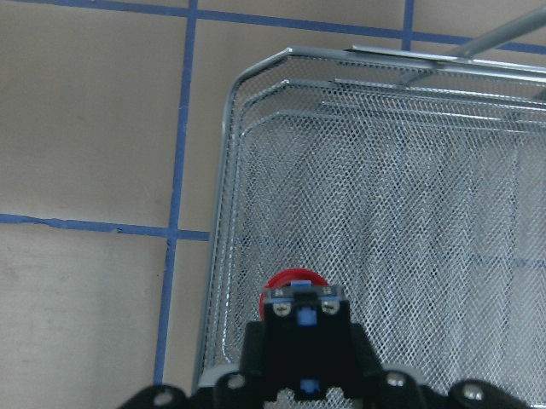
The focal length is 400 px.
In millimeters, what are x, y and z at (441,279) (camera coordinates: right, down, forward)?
(175, 79, 416)

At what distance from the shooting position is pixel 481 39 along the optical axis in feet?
0.723

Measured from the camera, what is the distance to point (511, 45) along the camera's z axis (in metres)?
0.437

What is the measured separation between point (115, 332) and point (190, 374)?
0.300 feet

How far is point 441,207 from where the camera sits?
0.420 m

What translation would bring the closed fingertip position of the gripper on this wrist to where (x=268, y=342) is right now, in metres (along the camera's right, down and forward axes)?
(-0.014, -0.010, -0.024)

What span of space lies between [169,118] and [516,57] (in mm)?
388

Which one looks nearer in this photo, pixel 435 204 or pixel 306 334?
pixel 306 334

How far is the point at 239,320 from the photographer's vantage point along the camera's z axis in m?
0.415

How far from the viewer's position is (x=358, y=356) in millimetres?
130

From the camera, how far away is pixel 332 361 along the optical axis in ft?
0.443

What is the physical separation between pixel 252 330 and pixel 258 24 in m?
0.373

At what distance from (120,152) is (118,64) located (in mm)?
95

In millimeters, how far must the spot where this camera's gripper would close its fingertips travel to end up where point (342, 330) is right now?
30

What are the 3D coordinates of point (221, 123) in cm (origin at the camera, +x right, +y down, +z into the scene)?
(-5.7, -8.7, 42.8)

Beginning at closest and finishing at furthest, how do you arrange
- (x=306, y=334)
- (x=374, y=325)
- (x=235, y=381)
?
(x=235, y=381)
(x=306, y=334)
(x=374, y=325)

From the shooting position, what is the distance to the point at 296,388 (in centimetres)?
13.4

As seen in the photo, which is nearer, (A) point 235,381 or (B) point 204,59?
(A) point 235,381

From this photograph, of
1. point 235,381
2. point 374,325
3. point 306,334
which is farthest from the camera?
point 374,325

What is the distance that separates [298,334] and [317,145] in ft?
1.004

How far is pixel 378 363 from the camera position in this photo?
12.4cm

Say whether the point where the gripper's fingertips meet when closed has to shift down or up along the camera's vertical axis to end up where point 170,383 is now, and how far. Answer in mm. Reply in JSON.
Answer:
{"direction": "down", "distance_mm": 133}

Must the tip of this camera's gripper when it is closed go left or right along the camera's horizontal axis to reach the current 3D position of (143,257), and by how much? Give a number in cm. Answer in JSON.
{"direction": "left", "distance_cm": 15.2}

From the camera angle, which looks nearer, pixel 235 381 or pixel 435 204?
pixel 235 381

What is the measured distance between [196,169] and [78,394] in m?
0.270

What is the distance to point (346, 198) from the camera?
1.374 ft

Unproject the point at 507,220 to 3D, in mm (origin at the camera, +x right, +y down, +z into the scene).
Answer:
(246, 17, 420)
